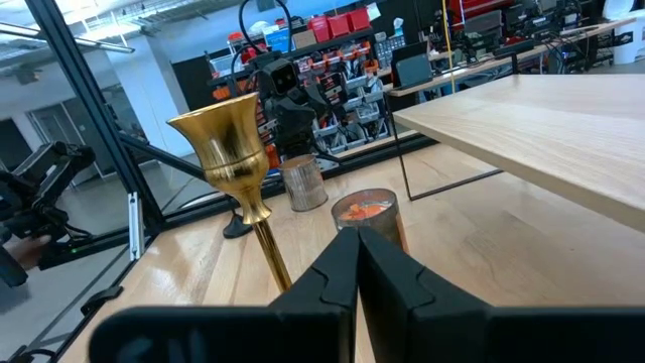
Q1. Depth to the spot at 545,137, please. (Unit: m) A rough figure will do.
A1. Close to 0.24 m.

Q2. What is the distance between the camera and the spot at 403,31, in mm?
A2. That's 4718 mm.

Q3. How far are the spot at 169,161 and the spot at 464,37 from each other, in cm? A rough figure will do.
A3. About 256 cm apart.

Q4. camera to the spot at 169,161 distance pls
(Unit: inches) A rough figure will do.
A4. Looks like 28 in.

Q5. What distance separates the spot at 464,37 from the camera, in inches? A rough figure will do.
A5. The spot at 464,37 sits about 99 in away.

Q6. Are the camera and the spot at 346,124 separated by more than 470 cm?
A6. no

